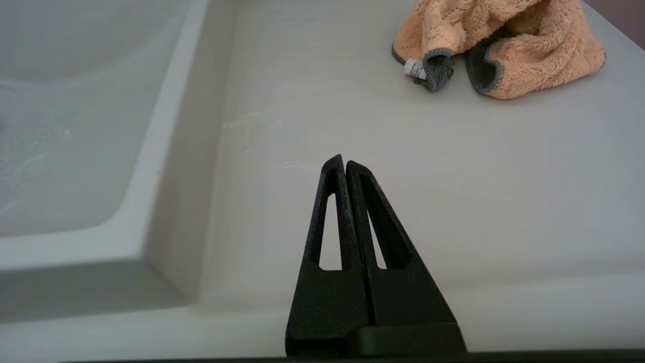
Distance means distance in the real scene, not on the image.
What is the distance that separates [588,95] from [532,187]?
0.115m

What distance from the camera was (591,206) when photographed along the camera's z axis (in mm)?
206

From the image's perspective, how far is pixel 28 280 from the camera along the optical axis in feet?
0.504

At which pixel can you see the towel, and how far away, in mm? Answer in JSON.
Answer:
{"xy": [504, 46], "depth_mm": 248}

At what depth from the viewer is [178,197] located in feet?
0.615

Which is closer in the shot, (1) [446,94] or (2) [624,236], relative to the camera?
(2) [624,236]

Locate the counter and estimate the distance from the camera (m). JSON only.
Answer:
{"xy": [377, 125], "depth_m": 0.255}

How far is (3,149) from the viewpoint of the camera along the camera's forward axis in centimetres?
30.0

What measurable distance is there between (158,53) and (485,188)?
340mm

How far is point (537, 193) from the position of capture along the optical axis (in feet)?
0.700

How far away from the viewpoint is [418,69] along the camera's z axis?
0.263m

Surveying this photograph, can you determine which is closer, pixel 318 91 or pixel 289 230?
pixel 289 230

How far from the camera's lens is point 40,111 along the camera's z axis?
332mm

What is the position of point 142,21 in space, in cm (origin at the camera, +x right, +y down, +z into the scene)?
(-18.7, -16.5, 33.0)

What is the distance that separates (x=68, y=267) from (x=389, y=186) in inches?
7.18

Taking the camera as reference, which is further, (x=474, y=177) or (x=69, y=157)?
(x=69, y=157)

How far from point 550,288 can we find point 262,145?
206 millimetres

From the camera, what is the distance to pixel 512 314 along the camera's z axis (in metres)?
0.171

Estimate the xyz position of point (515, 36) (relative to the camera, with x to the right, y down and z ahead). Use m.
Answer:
(0.155, -0.119, 0.261)
